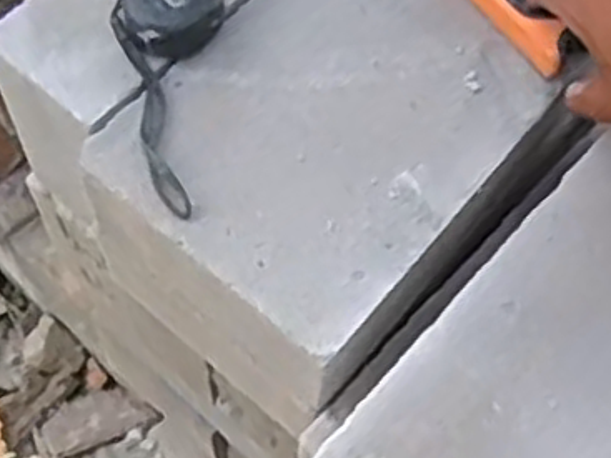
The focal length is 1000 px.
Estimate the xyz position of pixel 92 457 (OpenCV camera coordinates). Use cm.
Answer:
(-29.9, 32.0, 149.6)

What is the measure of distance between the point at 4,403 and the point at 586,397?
115.5cm

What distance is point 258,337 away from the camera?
60.5cm

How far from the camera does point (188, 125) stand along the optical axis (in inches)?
24.01

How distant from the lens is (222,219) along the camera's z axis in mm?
589

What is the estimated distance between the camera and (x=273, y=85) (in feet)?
2.058

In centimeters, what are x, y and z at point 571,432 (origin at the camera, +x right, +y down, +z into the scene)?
(14.4, 10.9, 54.7)

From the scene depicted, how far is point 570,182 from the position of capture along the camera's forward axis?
0.602 m

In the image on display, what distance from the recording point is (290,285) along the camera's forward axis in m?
0.575

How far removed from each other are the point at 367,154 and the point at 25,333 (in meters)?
1.134

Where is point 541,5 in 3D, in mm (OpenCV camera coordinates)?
(149, -140, 614)

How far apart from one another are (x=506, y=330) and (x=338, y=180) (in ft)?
0.435

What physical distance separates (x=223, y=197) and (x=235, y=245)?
0.031m

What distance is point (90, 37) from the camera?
0.627m

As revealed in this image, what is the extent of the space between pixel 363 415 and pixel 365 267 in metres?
0.084

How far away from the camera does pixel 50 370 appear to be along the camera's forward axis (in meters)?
1.611

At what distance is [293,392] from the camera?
640 mm

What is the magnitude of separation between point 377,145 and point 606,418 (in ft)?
0.675
